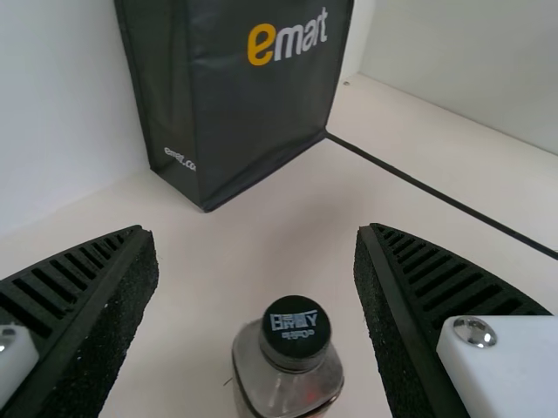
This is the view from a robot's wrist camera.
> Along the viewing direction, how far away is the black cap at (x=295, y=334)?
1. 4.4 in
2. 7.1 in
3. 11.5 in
2.
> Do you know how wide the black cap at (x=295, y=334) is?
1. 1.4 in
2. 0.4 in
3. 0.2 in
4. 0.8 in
1.
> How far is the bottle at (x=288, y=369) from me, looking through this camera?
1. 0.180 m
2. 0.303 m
1.
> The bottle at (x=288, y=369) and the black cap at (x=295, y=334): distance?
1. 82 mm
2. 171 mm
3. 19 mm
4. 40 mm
3.
